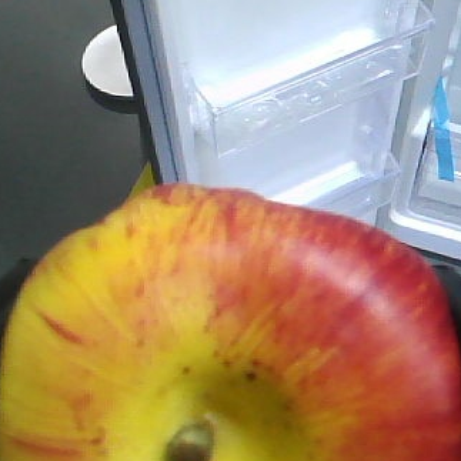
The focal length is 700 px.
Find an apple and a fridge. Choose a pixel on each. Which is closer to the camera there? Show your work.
Apple: pixel (214, 346), depth ≈ 8.8 cm
Fridge: pixel (407, 24), depth ≈ 80.9 cm
Comparison: 8.8 < 80.9
Closer: apple
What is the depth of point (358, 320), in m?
0.088
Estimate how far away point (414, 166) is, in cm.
122.0
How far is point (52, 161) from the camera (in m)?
1.655
